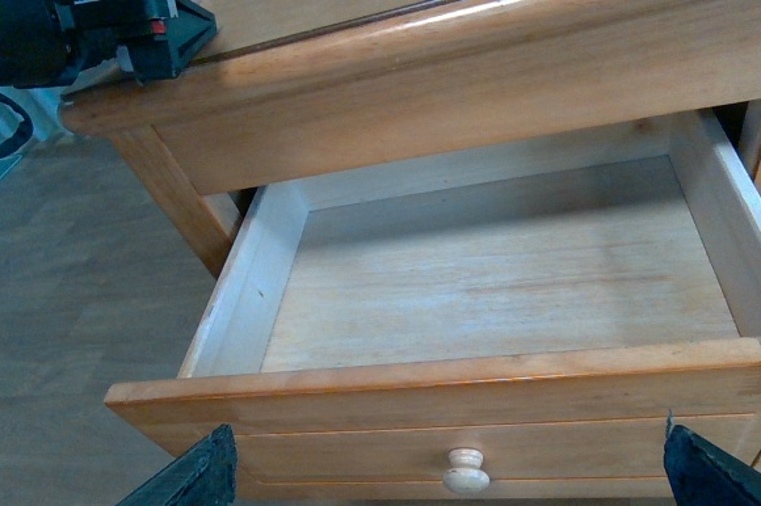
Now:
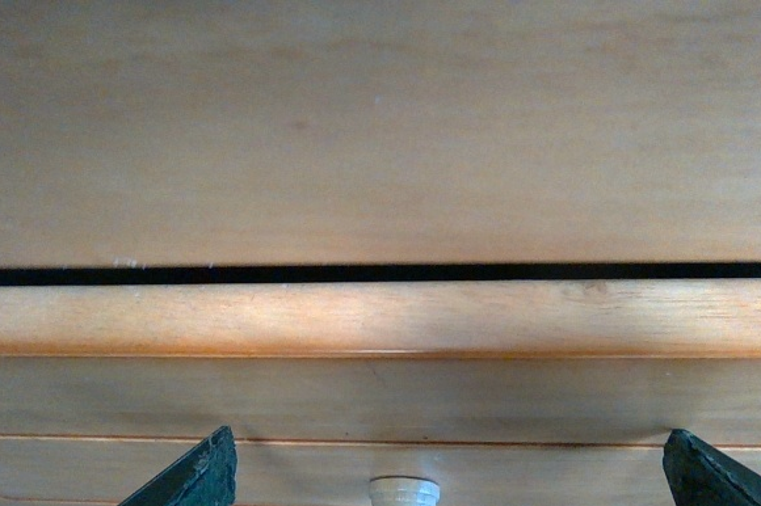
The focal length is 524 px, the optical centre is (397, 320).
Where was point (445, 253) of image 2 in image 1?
[466, 141]
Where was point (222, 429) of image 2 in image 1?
on the gripper
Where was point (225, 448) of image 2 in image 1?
on the gripper
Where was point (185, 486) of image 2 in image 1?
on the gripper
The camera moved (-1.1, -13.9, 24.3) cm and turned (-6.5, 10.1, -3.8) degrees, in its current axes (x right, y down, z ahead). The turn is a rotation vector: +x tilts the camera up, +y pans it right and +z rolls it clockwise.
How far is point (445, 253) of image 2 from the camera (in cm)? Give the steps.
Same point in image 1: (466, 141)
Lens distortion: small
With the camera's turn undone = (466, 141) rotated by (6.5, -10.1, 3.8) degrees = (388, 76)
Shift in y = 76 - 253 = -177 px
Pixels from centre = 76 - 320 = -244 px
Depth = (focal length * move down - pixels from centre * move ahead) / shift = (524 * (-13.9) - (-244) * 24.3) / (-177) = (-7283.6 - (-5929.2)) / (-177) = -1354.4 / (-177) = 7.7 cm
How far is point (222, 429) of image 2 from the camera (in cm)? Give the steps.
Same point in image 1: it moves with the camera, so can't triangulate
Estimated depth ≈ 8.5 cm
